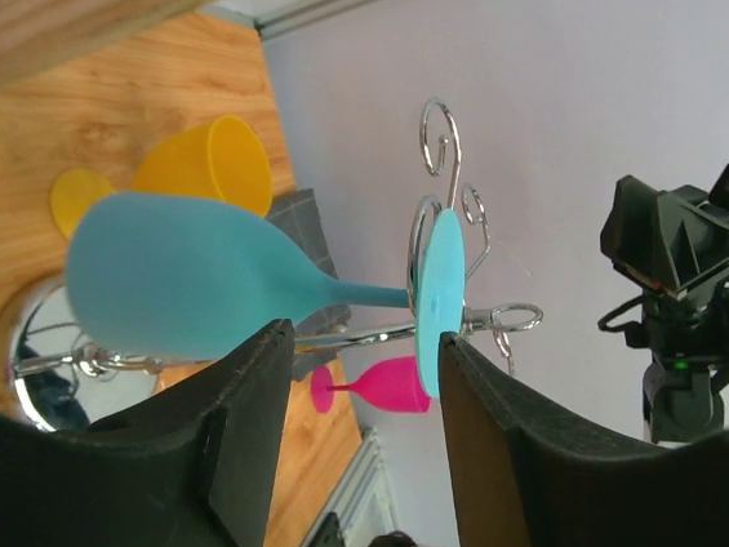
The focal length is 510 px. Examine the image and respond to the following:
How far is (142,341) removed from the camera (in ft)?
0.756

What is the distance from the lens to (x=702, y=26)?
625 millimetres

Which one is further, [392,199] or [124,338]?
[392,199]

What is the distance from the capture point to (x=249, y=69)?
730mm

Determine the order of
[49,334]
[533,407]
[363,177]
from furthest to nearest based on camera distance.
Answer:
1. [363,177]
2. [49,334]
3. [533,407]

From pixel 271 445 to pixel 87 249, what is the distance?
15.3 centimetres

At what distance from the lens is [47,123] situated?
421 mm

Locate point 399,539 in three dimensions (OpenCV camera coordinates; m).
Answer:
(0.045, 0.346, 0.652)

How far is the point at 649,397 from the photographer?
481 mm

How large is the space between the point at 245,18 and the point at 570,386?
0.762 meters

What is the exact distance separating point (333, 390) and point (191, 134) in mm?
512

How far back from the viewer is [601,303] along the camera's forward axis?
753mm

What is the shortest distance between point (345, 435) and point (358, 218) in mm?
364

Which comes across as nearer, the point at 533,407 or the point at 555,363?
the point at 533,407

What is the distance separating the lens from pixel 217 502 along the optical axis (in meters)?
0.077

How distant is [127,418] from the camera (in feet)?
0.247

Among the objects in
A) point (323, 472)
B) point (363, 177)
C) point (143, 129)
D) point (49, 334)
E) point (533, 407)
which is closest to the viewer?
point (533, 407)

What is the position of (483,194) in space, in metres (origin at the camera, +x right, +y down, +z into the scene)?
(0.182, -0.122, 0.772)

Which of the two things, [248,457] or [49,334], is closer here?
[248,457]

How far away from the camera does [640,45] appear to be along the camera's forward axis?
65.3 cm

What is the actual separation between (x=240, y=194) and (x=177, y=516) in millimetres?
380

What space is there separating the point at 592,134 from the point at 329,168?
405mm

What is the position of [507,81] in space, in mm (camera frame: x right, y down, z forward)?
(206, -275, 719)
